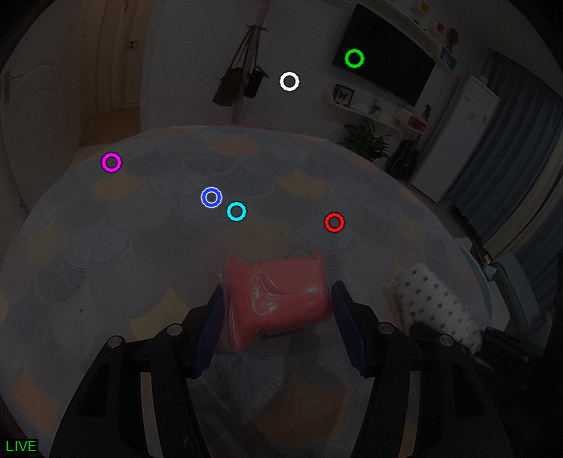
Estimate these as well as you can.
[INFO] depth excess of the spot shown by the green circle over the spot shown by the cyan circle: 1.008 m
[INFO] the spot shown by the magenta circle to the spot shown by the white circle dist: 1.568 m
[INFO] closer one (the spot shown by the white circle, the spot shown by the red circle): The spot shown by the red circle
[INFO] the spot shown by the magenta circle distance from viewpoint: 0.173 m
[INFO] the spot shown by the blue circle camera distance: 0.181 m
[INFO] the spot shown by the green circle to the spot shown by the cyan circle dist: 1.768 m
